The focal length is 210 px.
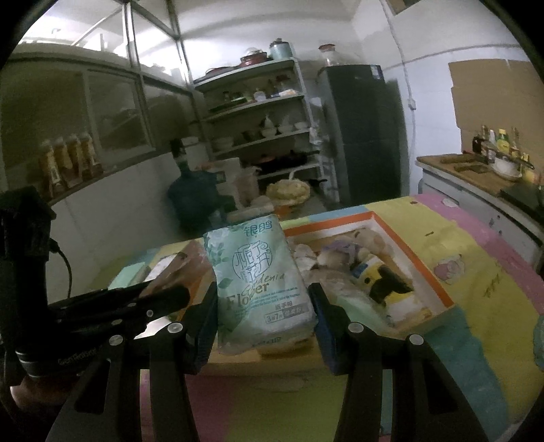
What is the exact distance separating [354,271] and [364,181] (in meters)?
1.823

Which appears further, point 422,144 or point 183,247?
point 422,144

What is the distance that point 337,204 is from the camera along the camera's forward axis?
222.6 centimetres

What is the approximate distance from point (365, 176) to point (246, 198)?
44.33 inches

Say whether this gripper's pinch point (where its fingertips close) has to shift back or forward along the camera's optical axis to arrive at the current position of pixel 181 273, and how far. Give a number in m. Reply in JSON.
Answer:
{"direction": "forward", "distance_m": 0.025}

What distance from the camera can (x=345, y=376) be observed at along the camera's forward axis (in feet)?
0.484

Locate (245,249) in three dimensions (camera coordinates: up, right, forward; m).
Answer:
(-0.010, -0.013, 0.118)

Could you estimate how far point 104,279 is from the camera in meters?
0.442

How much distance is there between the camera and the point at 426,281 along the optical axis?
0.604 ft

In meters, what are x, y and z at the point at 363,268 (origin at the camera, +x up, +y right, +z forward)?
(-0.042, 0.111, 0.223)

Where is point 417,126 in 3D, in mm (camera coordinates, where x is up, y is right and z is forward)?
(954, 1339, 1348)

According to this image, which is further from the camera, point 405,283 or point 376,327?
point 405,283

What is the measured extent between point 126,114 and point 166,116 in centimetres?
53.8

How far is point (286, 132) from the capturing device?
1.774 meters

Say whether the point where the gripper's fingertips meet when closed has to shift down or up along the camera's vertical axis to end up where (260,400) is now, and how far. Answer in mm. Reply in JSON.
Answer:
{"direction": "down", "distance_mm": 117}

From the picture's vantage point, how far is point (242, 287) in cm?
10.6

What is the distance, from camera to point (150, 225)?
83.7 centimetres

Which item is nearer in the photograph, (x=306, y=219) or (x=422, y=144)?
(x=306, y=219)

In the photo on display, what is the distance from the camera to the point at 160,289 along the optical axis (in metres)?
0.148

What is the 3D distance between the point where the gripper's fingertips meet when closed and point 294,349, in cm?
10.1

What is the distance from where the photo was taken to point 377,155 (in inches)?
65.40

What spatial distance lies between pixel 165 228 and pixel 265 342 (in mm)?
998

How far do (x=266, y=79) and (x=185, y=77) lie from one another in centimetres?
86.4

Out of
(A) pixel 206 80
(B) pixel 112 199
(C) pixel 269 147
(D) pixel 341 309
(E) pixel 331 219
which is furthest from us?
(C) pixel 269 147

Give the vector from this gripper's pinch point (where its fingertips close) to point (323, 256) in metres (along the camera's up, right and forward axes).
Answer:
(0.005, 0.071, 0.135)

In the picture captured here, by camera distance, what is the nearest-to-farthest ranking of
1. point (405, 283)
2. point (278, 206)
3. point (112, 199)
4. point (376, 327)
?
point (376, 327), point (405, 283), point (112, 199), point (278, 206)

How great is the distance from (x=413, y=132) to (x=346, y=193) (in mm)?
949
